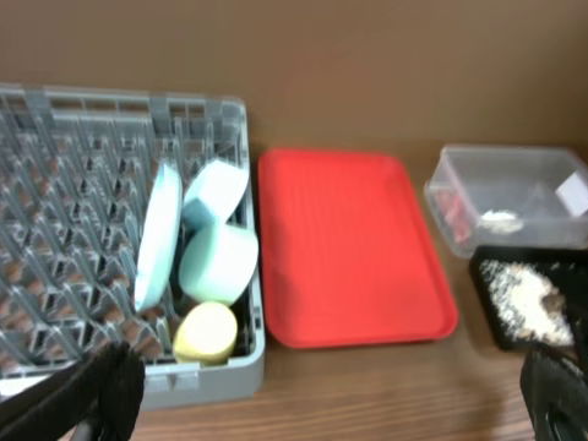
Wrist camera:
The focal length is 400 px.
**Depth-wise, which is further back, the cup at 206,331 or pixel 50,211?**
Pixel 50,211

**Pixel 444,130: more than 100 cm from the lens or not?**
No

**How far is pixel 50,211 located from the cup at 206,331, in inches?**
13.6 in

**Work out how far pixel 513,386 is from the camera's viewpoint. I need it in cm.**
54.9 cm

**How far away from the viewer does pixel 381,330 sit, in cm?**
58.1 cm

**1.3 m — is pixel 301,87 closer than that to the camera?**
Yes

